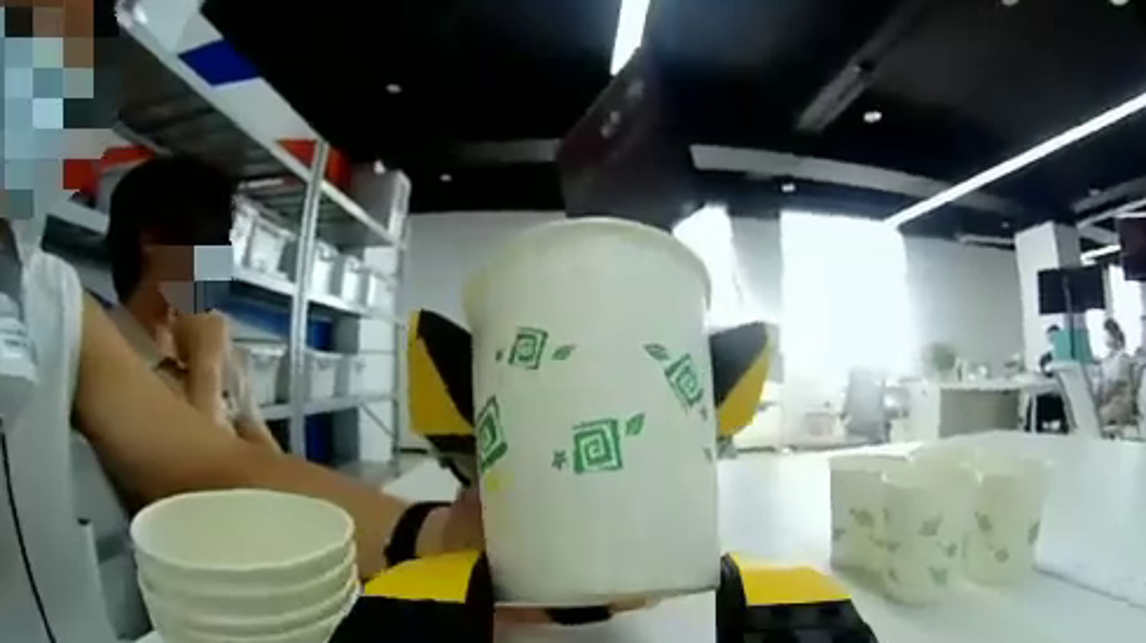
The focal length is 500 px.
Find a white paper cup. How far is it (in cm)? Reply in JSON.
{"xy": [595, 410], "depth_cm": 10.2}
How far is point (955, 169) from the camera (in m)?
3.799
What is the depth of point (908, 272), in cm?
497.7
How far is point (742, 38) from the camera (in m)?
2.619
